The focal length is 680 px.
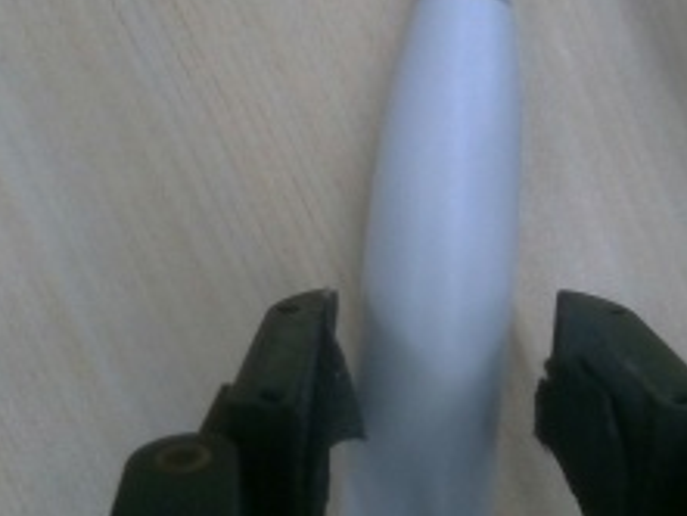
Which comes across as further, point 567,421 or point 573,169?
point 573,169

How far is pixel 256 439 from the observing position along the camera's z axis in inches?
2.70

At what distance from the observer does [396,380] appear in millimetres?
91

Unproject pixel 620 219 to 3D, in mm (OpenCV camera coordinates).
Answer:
(51, -7, 121)

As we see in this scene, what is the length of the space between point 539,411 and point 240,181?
65 mm

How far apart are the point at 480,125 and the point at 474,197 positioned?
1.6 centimetres

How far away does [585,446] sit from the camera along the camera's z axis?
8.1cm

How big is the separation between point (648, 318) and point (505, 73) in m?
0.05

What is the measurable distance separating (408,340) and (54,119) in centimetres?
7.8

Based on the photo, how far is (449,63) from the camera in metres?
0.11

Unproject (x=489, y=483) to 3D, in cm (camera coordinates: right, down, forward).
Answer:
(2.1, 3.2, 9.3)

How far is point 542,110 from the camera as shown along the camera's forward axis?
12.1cm

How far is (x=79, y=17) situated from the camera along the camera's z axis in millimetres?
124

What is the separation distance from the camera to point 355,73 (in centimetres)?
12.3

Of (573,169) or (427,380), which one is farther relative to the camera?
(573,169)

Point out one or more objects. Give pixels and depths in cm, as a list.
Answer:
- handle [439,219]: 9.1 cm

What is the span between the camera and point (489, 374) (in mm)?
91
